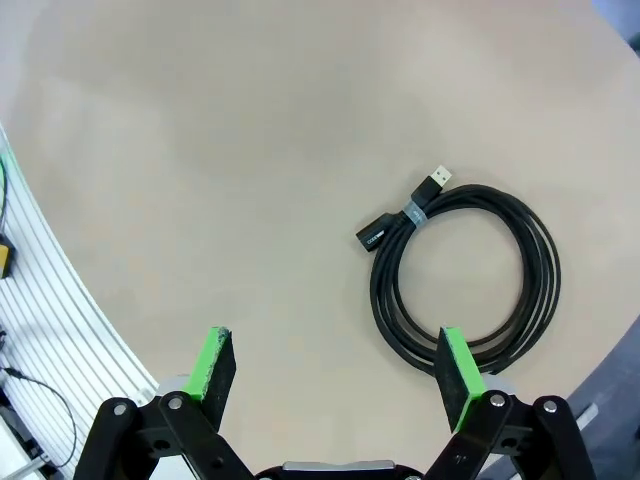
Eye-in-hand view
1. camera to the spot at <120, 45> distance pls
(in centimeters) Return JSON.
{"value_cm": 31.3}
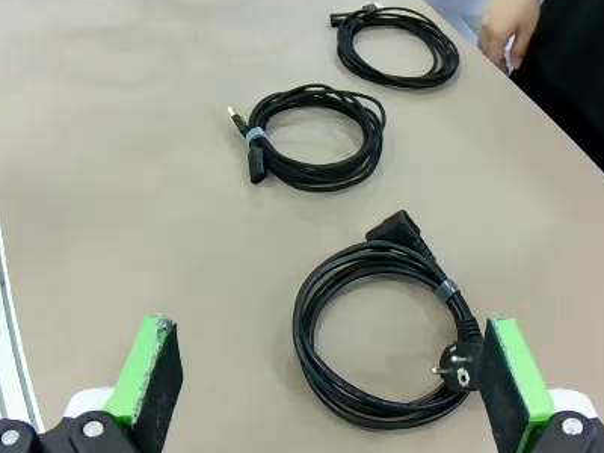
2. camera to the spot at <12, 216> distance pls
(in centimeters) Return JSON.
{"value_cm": 45.5}
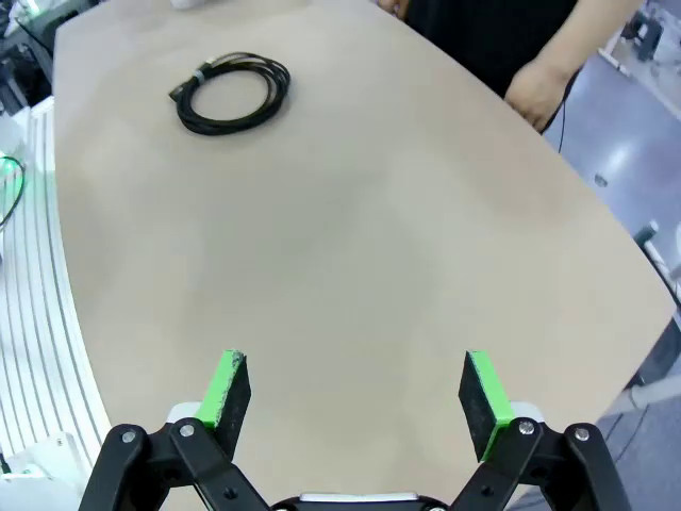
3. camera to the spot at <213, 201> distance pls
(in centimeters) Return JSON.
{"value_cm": 39.4}
